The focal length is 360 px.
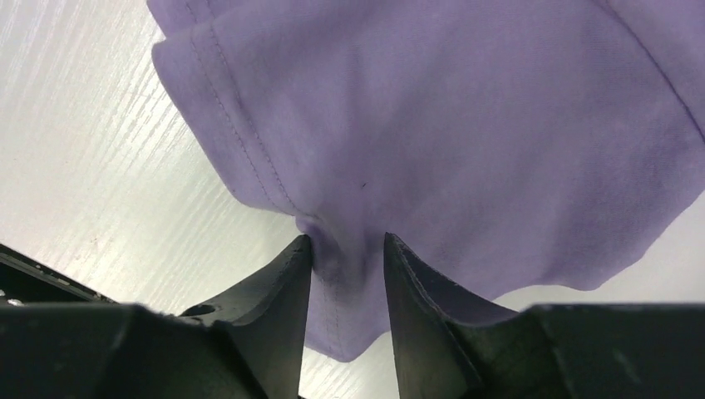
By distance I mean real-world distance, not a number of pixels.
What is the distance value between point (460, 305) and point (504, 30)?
10.5 centimetres

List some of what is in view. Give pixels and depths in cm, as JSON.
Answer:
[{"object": "purple t-shirt", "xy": [458, 109], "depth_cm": 13.8}]

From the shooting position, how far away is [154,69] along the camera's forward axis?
12.7 centimetres

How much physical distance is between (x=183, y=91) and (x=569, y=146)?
150mm

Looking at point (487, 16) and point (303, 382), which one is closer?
point (487, 16)

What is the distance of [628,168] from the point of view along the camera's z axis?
145 mm

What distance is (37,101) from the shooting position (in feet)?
0.423

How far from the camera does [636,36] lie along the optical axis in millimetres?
131

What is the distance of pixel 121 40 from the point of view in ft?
0.406

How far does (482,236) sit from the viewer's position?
0.499ft

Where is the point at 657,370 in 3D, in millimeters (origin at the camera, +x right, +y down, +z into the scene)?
(26, 14, 30)

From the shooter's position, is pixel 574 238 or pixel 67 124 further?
pixel 574 238

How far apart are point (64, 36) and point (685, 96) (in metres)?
0.227

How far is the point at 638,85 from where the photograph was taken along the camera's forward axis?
0.138 m

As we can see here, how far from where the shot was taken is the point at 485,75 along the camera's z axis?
0.440ft

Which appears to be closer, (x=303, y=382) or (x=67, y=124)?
(x=67, y=124)

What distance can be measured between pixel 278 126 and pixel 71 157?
81mm

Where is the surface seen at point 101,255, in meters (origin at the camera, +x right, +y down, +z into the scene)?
(-0.105, 0.023, 0.150)
